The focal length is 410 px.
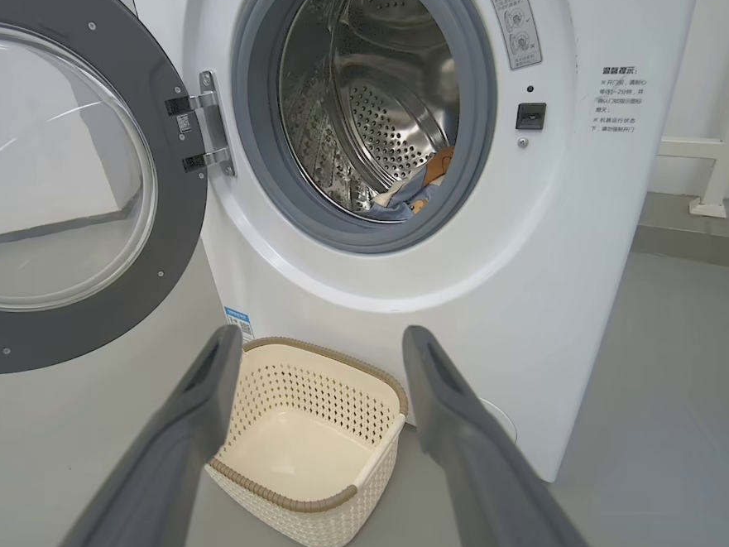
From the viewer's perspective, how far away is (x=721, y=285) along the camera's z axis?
87.0 centimetres

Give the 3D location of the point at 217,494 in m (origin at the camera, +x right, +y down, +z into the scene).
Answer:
(-0.204, 0.310, 0.536)

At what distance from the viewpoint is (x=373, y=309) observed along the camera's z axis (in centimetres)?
52.9

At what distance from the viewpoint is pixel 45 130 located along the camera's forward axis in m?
0.370

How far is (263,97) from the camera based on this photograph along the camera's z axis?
50.9 cm

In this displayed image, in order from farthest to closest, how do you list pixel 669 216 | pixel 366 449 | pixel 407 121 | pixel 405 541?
pixel 669 216 > pixel 407 121 > pixel 366 449 > pixel 405 541

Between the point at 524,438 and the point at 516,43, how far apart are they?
0.420 meters

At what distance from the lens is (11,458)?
0.594m

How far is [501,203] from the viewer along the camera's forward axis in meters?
0.401

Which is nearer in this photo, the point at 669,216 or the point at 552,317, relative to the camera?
the point at 552,317

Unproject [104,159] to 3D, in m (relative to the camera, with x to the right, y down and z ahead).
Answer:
(-0.295, -0.131, 0.420)

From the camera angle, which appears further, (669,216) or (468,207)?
(669,216)

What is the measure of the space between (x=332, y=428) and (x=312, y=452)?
4.7 cm

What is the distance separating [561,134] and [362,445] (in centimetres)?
47.0

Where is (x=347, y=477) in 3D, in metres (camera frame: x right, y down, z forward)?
(-0.023, 0.281, 0.553)

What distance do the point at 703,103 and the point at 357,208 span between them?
769 mm

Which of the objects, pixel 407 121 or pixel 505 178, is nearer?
pixel 505 178

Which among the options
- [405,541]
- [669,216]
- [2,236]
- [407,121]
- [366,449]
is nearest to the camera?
[2,236]

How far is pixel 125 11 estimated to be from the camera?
392 mm

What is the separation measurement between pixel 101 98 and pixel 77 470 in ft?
1.852

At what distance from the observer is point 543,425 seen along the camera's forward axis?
0.480 metres

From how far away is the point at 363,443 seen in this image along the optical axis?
590mm

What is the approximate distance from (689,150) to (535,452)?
2.446 ft
